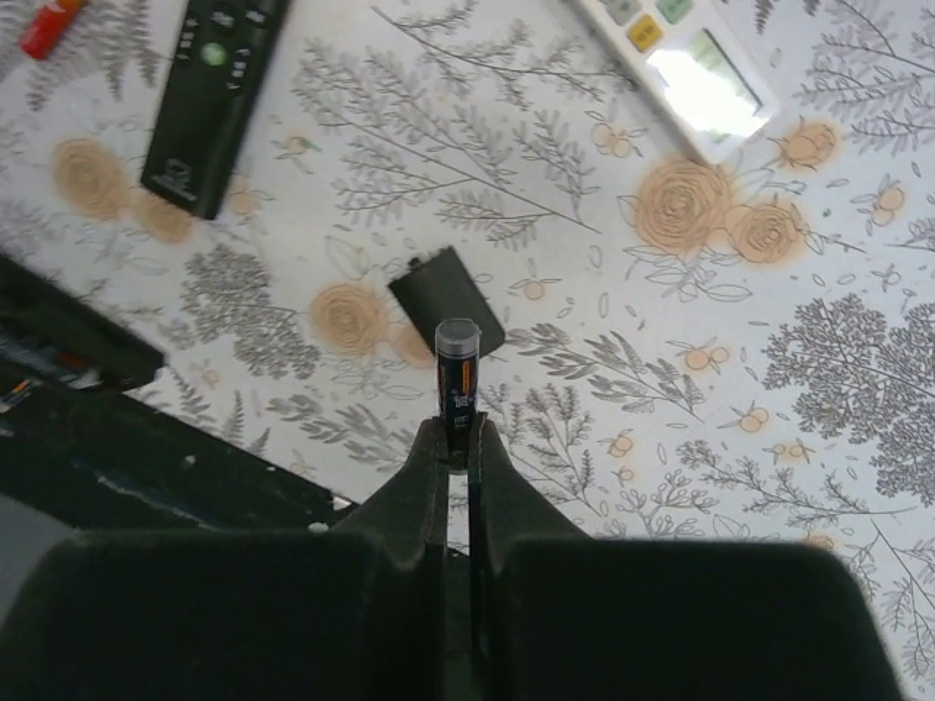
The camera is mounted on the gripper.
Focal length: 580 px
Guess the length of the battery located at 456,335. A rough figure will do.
~30 mm

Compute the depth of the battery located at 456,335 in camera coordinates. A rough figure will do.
~129 mm

